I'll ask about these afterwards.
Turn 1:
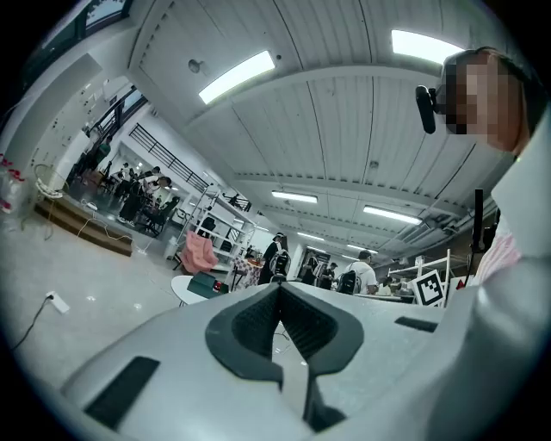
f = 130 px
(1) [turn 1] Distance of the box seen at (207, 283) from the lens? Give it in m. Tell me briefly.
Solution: Roughly 0.77 m.
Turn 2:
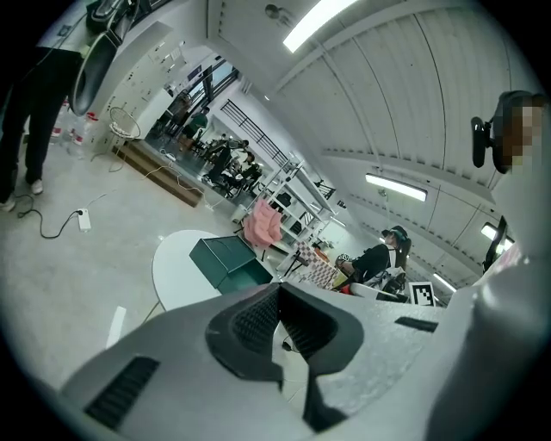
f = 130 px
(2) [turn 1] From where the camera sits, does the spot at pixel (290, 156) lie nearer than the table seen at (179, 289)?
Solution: no
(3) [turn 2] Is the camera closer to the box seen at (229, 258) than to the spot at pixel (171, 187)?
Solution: yes
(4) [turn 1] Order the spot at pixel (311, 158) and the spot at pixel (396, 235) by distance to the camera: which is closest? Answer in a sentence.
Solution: That's the spot at pixel (311, 158).
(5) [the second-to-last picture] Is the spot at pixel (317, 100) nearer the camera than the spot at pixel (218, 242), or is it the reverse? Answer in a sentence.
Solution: The spot at pixel (317, 100) is closer to the camera.
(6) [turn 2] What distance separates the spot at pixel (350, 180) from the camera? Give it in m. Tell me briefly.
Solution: 3.47 m, roughly.
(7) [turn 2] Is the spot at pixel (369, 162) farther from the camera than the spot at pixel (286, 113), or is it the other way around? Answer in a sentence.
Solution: The spot at pixel (286, 113) is further away.
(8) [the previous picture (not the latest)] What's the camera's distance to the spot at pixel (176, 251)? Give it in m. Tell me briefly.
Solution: 2.68 m or so.
